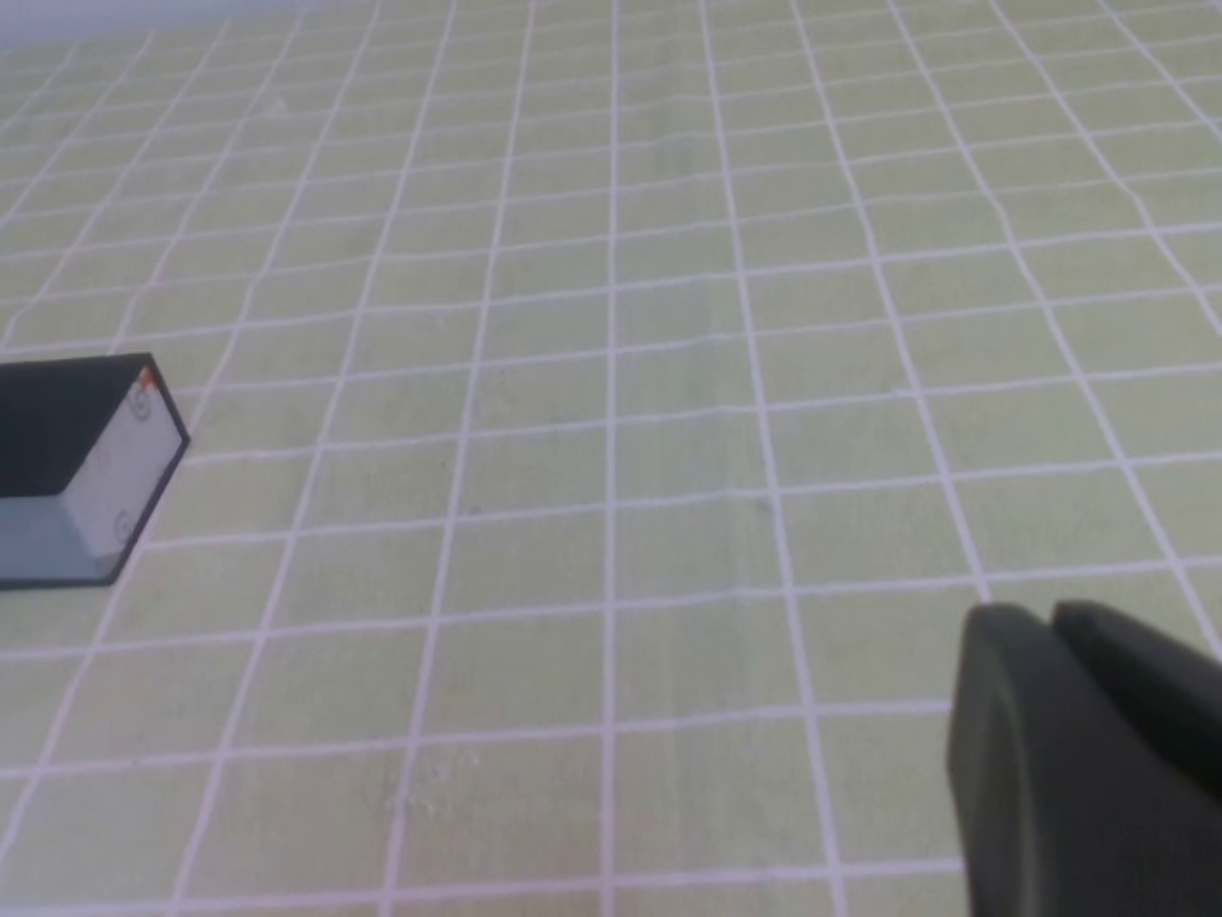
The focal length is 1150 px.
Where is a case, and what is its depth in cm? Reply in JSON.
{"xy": [79, 480], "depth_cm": 34.2}
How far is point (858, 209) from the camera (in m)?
0.481
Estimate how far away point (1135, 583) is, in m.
0.312
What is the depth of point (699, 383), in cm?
40.6
